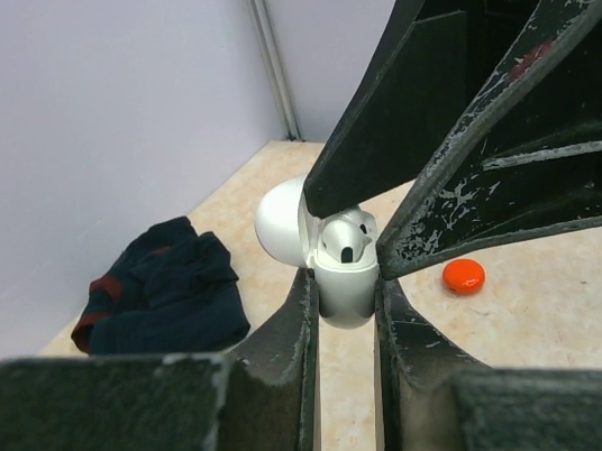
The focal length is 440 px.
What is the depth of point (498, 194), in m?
0.113
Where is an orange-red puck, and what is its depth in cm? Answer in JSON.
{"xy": [464, 276], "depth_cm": 51.0}
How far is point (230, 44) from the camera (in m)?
0.804
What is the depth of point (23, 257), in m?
0.539
